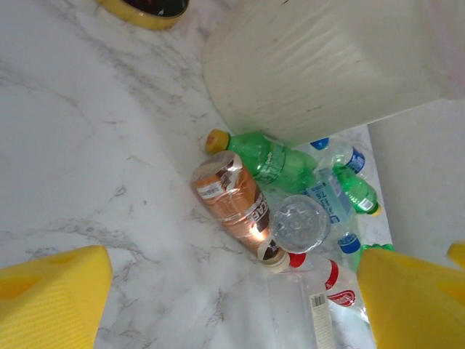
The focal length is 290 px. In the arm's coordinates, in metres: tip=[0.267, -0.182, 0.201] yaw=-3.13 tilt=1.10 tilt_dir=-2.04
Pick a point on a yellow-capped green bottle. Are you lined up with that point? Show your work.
Yellow-capped green bottle: at (280, 166)
Going straight down, the gripper lands at: (74, 276)
Gap right in the picture ≈ 0.196 m
Gap up in the picture ≈ 0.138 m
Picture right, in the arm's axes = (cos(yaw), sin(yaw)) = (cos(-3.13), sin(-3.13)) = (-1.000, -0.012)
Picture up, in the arm's axes = (-sin(yaw), cos(yaw)) = (0.012, -1.000)
Move = gap right × picture right + gap up × picture up = 0.196 × (-1.000, -0.012) + 0.138 × (0.012, -1.000) = (-0.194, -0.140) m
Goal = tip + move = (0.267, -0.182) + (-0.194, -0.140) = (0.073, -0.322) m
Distance to move = √((-0.194)² + (-0.140)²) = 0.239 m
Lined up (within 0.02 m)? 0.239 ≥ 0.02, so no
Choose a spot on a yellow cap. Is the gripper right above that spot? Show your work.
Yellow cap: at (216, 142)
Going straight down, the gripper lands at: (74, 276)
Gap right in the picture ≈ 0.116 m
Gap up in the picture ≈ 0.154 m
Picture right, in the arm's axes = (cos(yaw), sin(yaw)) = (cos(-3.13), sin(-3.13)) = (-1.000, -0.012)
Picture up, in the arm's axes = (-sin(yaw), cos(yaw)) = (0.012, -1.000)
Move = gap right × picture right + gap up × picture up = 0.116 × (-1.000, -0.012) + 0.154 × (0.012, -1.000) = (-0.114, -0.155) m
Goal = tip + move = (0.267, -0.182) + (-0.114, -0.155) = (0.153, -0.337) m
Distance to move = √((-0.114)² + (-0.155)²) = 0.192 m
Lined up (within 0.02 m)? 0.192 ≥ 0.02, so no
